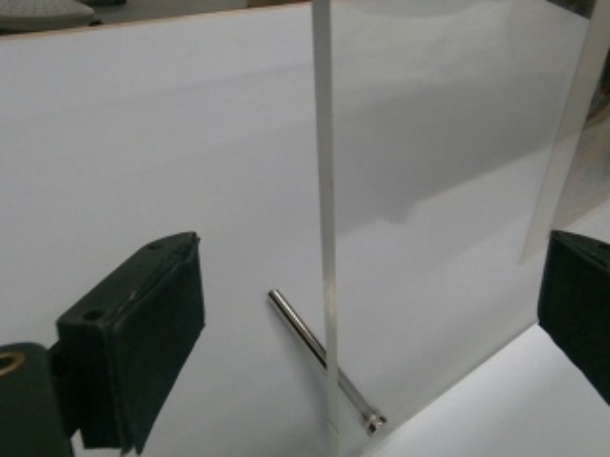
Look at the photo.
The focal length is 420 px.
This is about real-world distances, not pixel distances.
How much is the distance from pixel [473, 132] to pixel [180, 79]?

25.4 cm

How much is the distance from pixel [37, 126] to pixel [555, 431]?

29.8 cm

How much is the distance from pixel [90, 174] to pixel [140, 90]?

8.7 cm

For this image, determine the depth of pixel [90, 174].

22.2 cm

